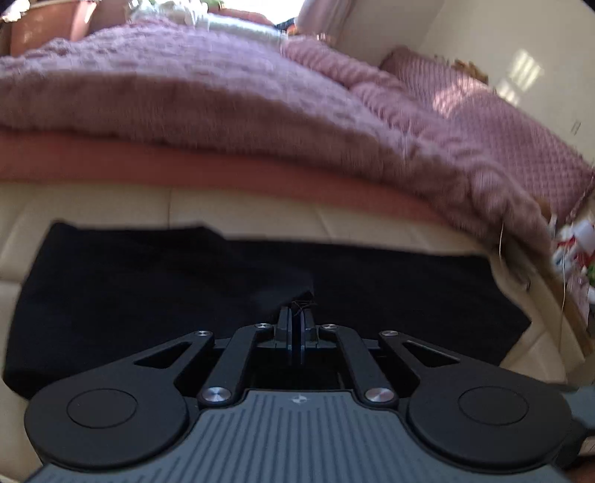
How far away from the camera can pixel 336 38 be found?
5.527ft

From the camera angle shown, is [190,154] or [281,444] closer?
[281,444]

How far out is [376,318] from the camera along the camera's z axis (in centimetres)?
26.4

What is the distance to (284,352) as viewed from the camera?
9.7 centimetres

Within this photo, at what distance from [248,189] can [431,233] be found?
1.142 ft

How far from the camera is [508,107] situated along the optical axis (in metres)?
1.10

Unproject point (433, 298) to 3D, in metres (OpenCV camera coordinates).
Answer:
(0.174, 0.064, 0.324)

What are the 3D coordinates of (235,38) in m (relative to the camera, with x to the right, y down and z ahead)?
(-0.407, -1.361, 1.365)

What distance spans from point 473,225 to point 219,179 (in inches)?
22.49

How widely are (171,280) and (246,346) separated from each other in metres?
0.15

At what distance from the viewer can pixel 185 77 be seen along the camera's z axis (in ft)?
1.01

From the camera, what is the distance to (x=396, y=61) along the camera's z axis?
180.5 cm

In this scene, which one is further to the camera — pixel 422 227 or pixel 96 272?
pixel 422 227

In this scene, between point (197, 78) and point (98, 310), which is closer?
point (98, 310)

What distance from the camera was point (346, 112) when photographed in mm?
516

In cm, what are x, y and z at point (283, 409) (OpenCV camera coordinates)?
(-0.4, 3.6, 5.5)

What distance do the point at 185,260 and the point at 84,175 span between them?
20.1 centimetres

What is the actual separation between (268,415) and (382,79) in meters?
1.36

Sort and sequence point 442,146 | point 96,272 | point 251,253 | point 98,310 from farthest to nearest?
point 442,146 → point 251,253 → point 96,272 → point 98,310

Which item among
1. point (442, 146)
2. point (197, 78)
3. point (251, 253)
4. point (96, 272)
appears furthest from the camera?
point (442, 146)

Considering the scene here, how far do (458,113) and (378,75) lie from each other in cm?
68.6

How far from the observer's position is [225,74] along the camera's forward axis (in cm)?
37.2

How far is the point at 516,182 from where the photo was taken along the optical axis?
0.54m
